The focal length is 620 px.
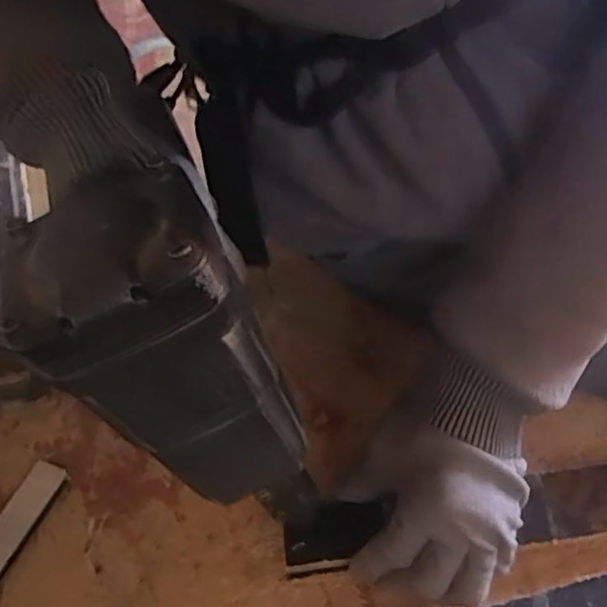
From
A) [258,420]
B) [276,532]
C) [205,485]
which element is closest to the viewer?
[258,420]

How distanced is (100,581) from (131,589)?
22mm

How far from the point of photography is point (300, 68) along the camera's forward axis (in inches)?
14.49

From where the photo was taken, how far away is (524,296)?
31.6 centimetres

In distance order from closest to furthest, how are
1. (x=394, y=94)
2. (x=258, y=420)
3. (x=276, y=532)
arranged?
(x=258, y=420), (x=394, y=94), (x=276, y=532)

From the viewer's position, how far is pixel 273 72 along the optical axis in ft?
1.183

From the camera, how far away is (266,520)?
1.385 ft

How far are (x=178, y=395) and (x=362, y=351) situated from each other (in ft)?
0.896

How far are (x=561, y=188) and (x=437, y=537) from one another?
195mm

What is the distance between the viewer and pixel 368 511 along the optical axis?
1.266 ft

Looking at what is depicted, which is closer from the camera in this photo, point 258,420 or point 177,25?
point 258,420

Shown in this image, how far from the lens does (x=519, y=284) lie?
0.319 meters

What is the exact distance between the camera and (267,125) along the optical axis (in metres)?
0.374

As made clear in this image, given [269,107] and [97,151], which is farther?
[269,107]

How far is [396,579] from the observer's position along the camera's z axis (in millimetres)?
346

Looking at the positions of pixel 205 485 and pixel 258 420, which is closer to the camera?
pixel 258 420

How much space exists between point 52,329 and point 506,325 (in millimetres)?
220

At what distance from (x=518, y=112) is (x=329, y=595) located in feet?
1.033

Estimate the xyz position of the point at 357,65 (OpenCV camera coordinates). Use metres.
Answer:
(0.032, -0.128, 0.357)

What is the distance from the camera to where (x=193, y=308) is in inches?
8.33

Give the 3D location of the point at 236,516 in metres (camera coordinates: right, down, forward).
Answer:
(-0.045, 0.150, 0.426)

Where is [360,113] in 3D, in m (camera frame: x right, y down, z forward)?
(0.035, -0.105, 0.363)

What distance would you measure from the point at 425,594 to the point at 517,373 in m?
0.136
